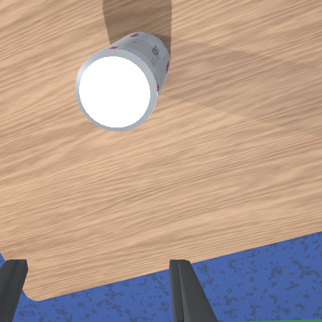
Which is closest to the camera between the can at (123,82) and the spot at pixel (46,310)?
Comparing the can at (123,82) with the spot at pixel (46,310), the nearer to the camera is the can at (123,82).
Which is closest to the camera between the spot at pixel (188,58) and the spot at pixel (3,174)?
Comparing the spot at pixel (188,58) with the spot at pixel (3,174), the nearer to the camera is the spot at pixel (188,58).
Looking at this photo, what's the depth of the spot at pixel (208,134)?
The spot at pixel (208,134) is at a depth of 392 mm.
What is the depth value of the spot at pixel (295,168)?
The picture puts the spot at pixel (295,168) at a depth of 397 mm.
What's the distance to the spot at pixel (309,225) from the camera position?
The range from the camera to the spot at pixel (309,225) is 420 mm.
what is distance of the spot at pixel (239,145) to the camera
The spot at pixel (239,145) appears at a camera distance of 393 mm.
